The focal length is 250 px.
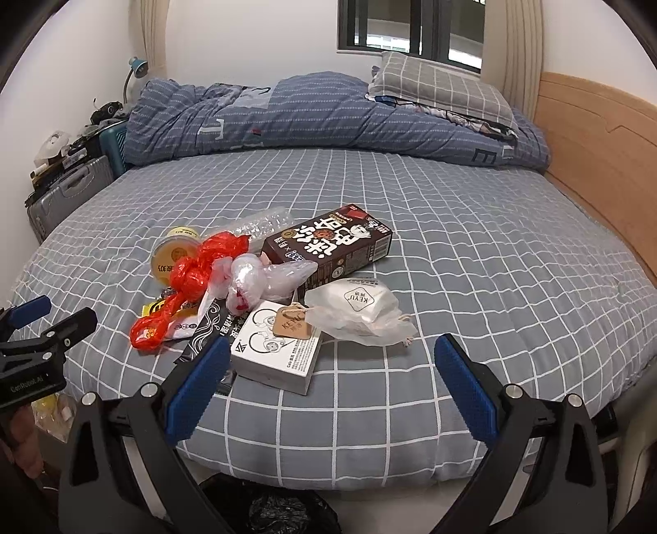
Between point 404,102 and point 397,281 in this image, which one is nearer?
point 397,281

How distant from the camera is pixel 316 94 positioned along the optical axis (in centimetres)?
77.5

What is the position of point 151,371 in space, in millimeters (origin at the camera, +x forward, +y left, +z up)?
(204, 198, -113)

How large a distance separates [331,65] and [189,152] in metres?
0.78

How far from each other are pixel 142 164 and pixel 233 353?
3.766 feet

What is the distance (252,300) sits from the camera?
226mm

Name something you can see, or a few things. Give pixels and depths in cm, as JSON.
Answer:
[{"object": "red bag", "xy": [185, 279], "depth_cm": 24.9}, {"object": "carton", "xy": [329, 247], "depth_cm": 31.0}, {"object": "white box", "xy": [275, 349], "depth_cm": 20.1}, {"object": "white mask pack", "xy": [357, 308], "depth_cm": 25.2}]

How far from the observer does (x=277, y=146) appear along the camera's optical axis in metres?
0.89

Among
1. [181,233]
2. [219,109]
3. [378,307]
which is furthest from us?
[219,109]

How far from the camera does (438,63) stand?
923mm

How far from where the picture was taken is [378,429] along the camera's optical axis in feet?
0.62

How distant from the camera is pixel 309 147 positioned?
0.89m

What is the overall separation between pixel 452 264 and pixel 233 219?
1.306 ft

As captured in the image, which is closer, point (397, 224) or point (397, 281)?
point (397, 281)

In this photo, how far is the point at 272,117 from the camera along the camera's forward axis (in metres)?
0.79

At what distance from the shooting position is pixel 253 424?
0.607ft

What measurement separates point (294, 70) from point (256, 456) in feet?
4.57

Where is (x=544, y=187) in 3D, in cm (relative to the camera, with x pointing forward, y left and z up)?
(76.7, -90.2, 34.7)
